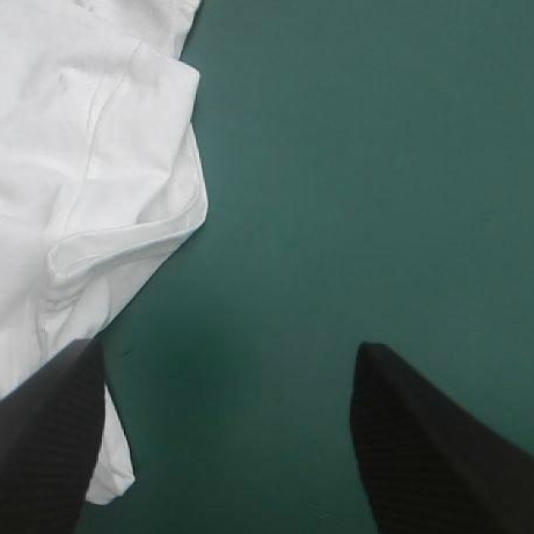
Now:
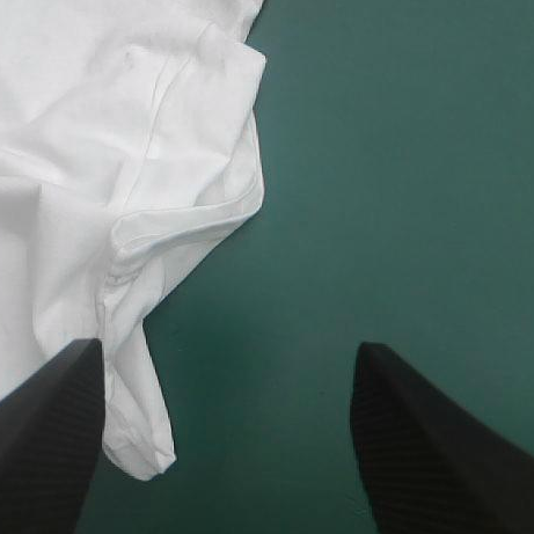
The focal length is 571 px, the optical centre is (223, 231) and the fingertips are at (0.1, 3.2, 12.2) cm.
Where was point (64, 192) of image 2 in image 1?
[1, 220]
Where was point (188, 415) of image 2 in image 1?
[146, 434]
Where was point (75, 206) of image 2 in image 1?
[13, 233]
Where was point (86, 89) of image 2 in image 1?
[20, 115]
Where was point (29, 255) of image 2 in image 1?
out of view
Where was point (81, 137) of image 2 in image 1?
[17, 162]
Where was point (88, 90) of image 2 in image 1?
[23, 116]
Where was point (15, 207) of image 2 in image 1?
out of view
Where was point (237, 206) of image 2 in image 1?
[181, 220]
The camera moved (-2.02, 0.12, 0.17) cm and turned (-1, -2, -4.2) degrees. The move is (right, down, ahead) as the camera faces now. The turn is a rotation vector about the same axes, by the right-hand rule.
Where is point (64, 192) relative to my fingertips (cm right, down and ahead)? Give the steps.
Same point in image 1: (1, 220)
Lens distortion: small
Without the rotation = (1, 220) rotated by (1, 2, 4.2) degrees = (25, 195)
Parallax in x = 25 - 64 = -39 px
Pixels from centre = 25 - 223 = -198 px
Depth = (focal length × move right - pixels from centre × move ahead) / parallax = (571 × (-2.02) - (-198) × 0.17) / (-39) = (-1153.42 - (-33.66)) / (-39) = -1119.76 / (-39) = 28.7 cm
Right of the camera = (x - centre x) × depth / focal length = (64 - 223) × 28.7 / 571 = -8.0 cm
Down from the camera = (y - centre y) × depth / focal length = (192 - 231) × 28.7 / 571 = -2.0 cm
From the fingertips = (right, down, depth) - fingertips = (-8.0, -2.0, 28.7) - (0.1, 3.2, 12.2) = (-8.1, -5.2, 16.5) cm
Would the fingertips close on that exact spot? no
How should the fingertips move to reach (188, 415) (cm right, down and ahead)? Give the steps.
Same point in image 1: (146, 434)
Lens distortion: small
Without the rotation = (146, 434) rotated by (1, 2, 4.2) degrees = (152, 417)
Parallax in x = 152 - 188 = -36 px
Pixels from centre = 152 - 223 = -71 px
Depth = (focal length × move right - pixels from centre × move ahead) / parallax = (571 × (-2.02) - (-71) × 0.17) / (-36) = (-1153.42 - (-12.07)) / (-36) = -1141.35 / (-36) = 31.7 cm
Right of the camera = (x - centre x) × depth / focal length = (188 - 223) × 31.7 / 571 = -1.9 cm
Down from the camera = (y - centre y) × depth / focal length = (415 - 231) × 31.7 / 571 = 10.2 cm
From the fingertips = (right, down, depth) - fingertips = (-1.9, 10.2, 31.7) - (0.1, 3.2, 12.2) = (-2.0, 7.0, 19.5) cm
Would the fingertips close on that exact spot? no
